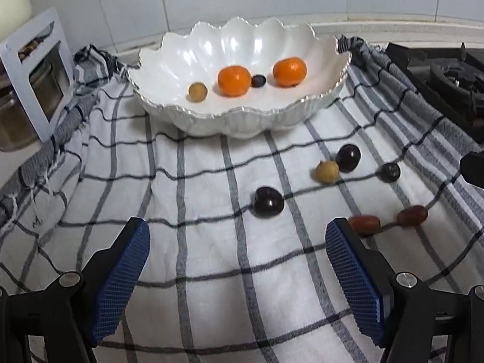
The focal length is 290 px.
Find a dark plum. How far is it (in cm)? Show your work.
Pixel: (268, 201)
Endpoints: (251, 202), (284, 202)
Size in the image = 284 - 251 = 33 px
Real size ≈ 2.9 cm
Distance from the camera = focal length * real size / size in the image = 290 * 2.9 / 33 = 25.5 cm
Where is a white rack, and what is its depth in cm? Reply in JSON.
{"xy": [39, 74], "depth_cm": 35.8}
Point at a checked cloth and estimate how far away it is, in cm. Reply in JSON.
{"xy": [193, 297], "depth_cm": 20.0}
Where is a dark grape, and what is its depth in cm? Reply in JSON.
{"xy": [389, 172], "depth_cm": 26.3}
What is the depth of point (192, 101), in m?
0.390
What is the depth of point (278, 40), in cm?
45.7
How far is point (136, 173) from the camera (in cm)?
30.8
